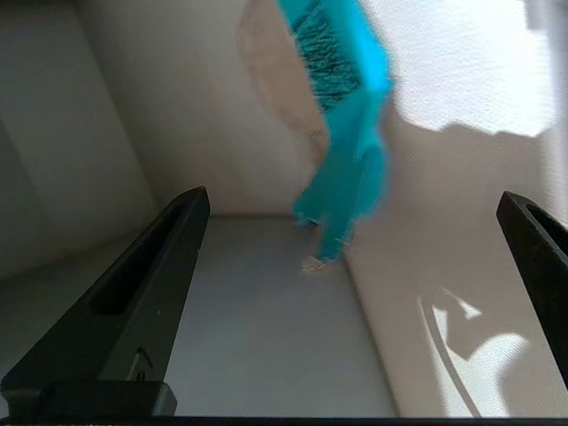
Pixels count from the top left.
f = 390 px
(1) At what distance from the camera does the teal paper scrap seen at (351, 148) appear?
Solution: 174 mm
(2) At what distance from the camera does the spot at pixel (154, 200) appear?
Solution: 488 mm
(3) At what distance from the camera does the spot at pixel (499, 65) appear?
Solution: 131 mm
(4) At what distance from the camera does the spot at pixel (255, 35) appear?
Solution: 221 mm
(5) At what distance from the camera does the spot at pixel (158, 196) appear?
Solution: 473 mm
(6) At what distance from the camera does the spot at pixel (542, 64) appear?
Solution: 121 mm
